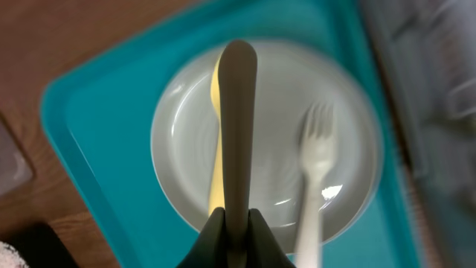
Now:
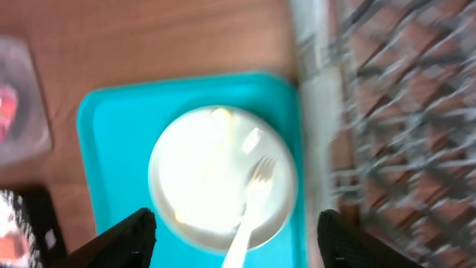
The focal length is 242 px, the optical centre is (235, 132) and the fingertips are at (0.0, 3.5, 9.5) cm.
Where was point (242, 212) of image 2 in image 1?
[301, 189]
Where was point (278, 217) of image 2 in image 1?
[357, 183]
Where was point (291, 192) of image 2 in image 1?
[371, 141]
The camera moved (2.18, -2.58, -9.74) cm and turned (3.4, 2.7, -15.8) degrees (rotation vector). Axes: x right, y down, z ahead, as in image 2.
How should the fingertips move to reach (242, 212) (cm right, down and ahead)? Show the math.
Match in image 1: (301, 189)
Lens distortion: small
Without the rotation = (301, 189) rotated by (-3.4, -2.7, 15.8) degrees = (270, 218)
Parallax in x = 270 - 242 = 28 px
Pixels from centre = 270 - 235 = 35 px
Depth = (focal length * move right - pixels from centre * move ahead) / parallax = (242 * 2.18 - 35 * (-9.74)) / 28 = (527.56 - (-340.9)) / 28 = 868.46 / 28 = 31.0 cm
Right of the camera = (x - centre x) * depth / focal length = (242 - 235) * 31.0 / 242 = 0.9 cm
Down from the camera = (y - centre y) * depth / focal length = (212 - 132) * 31.0 / 242 = 10.2 cm
Offset = (right, down, depth) - fingertips = (0.9, 10.2, 31.0) - (0.0, 3.5, 9.5) = (0.9, 6.7, 21.5) cm
Between the fingers? no
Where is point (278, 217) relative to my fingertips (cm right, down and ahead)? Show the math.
Match in image 1: (357, 183)
Lens distortion: small
Without the rotation = (357, 183) rotated by (-3.4, -2.7, 15.8) degrees = (325, 227)
Parallax in x = 325 - 278 = 47 px
Pixels from centre = 325 - 235 = 90 px
Depth = (focal length * move right - pixels from centre * move ahead) / parallax = (242 * 2.18 - 90 * (-9.74)) / 47 = (527.56 - (-876.6)) / 47 = 1404.16 / 47 = 29.9 cm
Right of the camera = (x - centre x) * depth / focal length = (278 - 235) * 29.9 / 242 = 5.3 cm
Down from the camera = (y - centre y) * depth / focal length = (217 - 132) * 29.9 / 242 = 10.5 cm
Offset = (right, down, depth) - fingertips = (5.3, 10.5, 29.9) - (0.0, 3.5, 9.5) = (5.3, 7.0, 20.4) cm
Between the fingers? no
